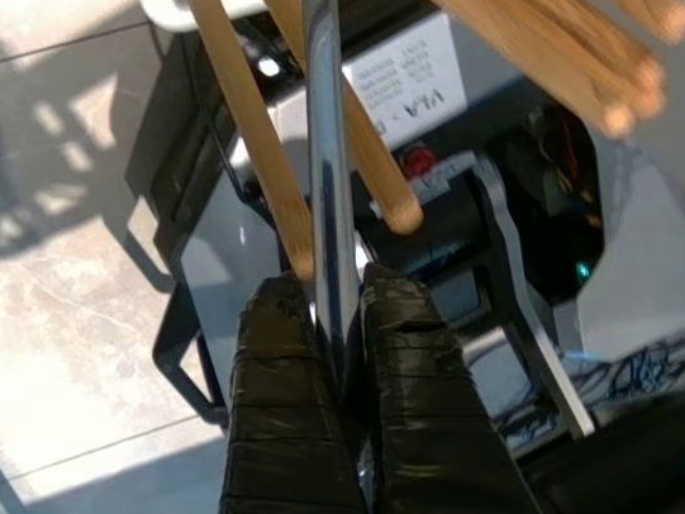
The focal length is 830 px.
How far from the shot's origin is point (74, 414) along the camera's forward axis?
1.088 m

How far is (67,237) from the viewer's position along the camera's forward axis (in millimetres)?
904

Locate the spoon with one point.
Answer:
[319,103]

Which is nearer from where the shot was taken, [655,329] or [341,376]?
[341,376]

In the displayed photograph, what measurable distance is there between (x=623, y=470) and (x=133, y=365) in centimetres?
71.3

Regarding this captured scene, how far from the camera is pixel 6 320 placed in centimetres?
94.2

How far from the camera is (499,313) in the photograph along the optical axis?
844 millimetres

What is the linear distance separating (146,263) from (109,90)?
9.22 inches

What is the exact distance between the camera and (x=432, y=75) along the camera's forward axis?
64.5cm

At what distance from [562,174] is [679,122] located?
656mm

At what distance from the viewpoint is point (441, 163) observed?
0.708m

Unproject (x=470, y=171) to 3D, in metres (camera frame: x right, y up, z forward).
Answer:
(0.114, 0.076, 0.774)

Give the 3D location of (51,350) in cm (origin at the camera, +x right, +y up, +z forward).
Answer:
(-36.7, -11.6, 99.9)

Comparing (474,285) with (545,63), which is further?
(474,285)

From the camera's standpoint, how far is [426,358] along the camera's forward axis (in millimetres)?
107

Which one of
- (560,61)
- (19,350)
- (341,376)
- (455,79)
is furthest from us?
(19,350)

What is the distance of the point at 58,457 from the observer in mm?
1131

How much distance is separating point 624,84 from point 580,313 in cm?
76.8
